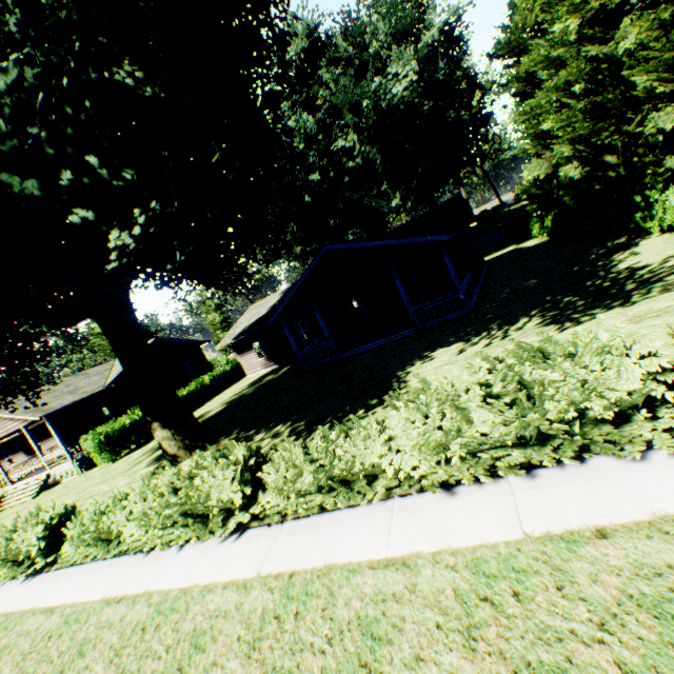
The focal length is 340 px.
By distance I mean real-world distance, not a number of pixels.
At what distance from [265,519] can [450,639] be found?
435cm

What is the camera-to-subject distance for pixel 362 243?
15.9m

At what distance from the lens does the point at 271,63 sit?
27.3ft

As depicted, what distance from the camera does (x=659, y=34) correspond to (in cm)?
1142

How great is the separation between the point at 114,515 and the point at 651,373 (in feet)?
37.6

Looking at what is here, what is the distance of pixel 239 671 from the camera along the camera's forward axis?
393cm

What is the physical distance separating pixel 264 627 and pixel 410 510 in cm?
246

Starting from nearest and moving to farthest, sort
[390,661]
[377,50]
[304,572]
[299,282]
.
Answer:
[390,661], [304,572], [299,282], [377,50]

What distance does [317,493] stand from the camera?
640cm

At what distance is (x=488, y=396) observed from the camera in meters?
5.22

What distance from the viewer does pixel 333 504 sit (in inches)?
243

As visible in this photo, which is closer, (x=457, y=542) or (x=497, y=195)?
(x=457, y=542)

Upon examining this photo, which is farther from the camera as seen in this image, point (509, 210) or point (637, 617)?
point (509, 210)

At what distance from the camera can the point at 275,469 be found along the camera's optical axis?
701 centimetres

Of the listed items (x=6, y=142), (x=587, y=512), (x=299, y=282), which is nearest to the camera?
(x=587, y=512)

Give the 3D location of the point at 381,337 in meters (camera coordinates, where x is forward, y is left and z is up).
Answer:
(19.00, -2.52, -0.03)

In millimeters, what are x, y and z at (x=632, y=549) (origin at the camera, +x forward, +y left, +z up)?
(3268, -2864, -2058)

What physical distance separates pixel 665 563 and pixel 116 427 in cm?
2513

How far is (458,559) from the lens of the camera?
3998 mm

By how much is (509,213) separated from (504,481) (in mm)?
56967

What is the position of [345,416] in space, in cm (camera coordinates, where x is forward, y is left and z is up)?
(1034, -27, -244)

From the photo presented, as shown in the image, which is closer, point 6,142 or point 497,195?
point 6,142

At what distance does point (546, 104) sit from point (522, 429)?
27873 mm
